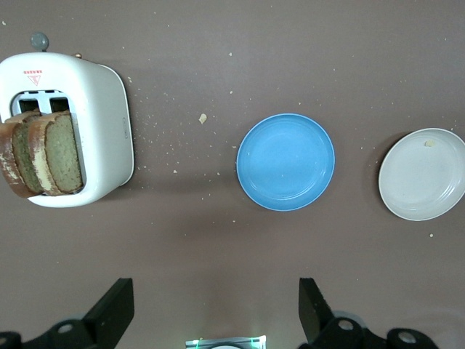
(1) Within the frame, could more equal-width items be lined up side by side to the left of the toaster than to its right?
Solution: no
(2) Which direction, left or right, would you tug the toaster to get it farther from the middle of the image?
Solution: left
